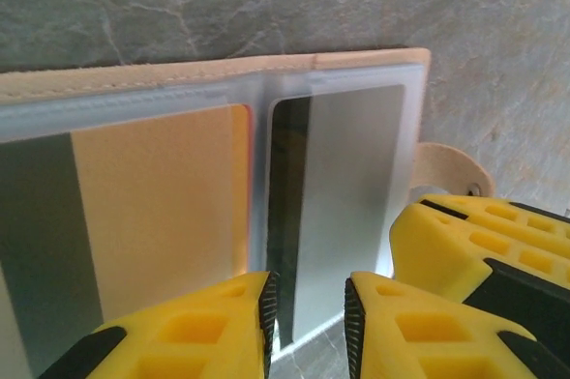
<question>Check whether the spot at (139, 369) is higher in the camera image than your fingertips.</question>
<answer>No.</answer>
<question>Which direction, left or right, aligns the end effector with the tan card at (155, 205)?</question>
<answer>Left.</answer>
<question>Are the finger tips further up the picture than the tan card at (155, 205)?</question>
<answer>No.</answer>
